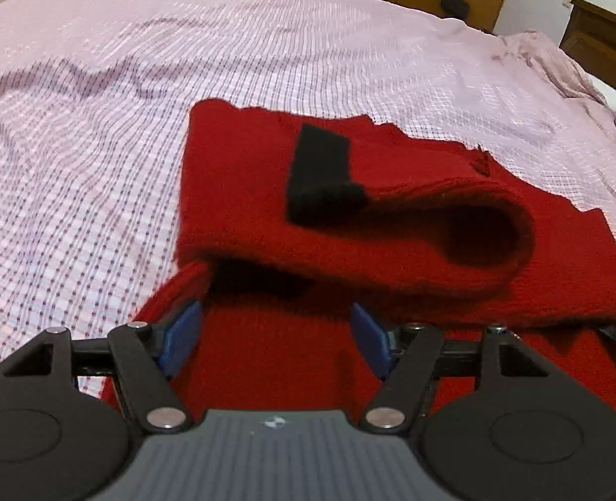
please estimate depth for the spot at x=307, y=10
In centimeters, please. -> Its depth is about 66.5 cm.
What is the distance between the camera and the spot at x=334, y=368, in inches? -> Looks like 6.9 in.
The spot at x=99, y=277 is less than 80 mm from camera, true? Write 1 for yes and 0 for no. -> 0
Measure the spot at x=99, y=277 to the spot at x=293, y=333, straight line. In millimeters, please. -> Around 105 mm, point to point.
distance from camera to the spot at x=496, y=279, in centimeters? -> Somewhere near 20.5 cm.
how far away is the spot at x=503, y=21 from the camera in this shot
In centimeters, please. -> Estimated at 214.5 cm.
